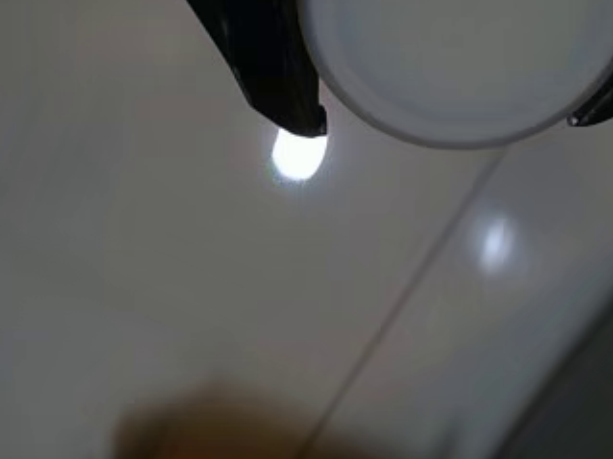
<question>Depth-wise, the spot at (498, 85) or the spot at (492, 294): which comes first? Answer in a sentence.</question>
<answer>The spot at (498, 85) is closer to the camera.</answer>
<question>The spot at (33, 114) and the spot at (72, 283): distance (inches)? Answer in a sentence.</question>
<answer>My estimate is 9 inches.</answer>
<question>i need the depth for the spot at (72, 283)
I need it in inches. Tell me briefly.</question>
<answer>Roughly 39 inches.</answer>
<question>Estimate how far from the lens the spot at (385, 8) is. I need it in inches. Tell me briefly.</question>
<answer>Roughly 3 inches.</answer>
<question>What distance separates the spot at (33, 114) from the camera (inches)? Tell me briefly.</question>
<answer>Around 36 inches.</answer>
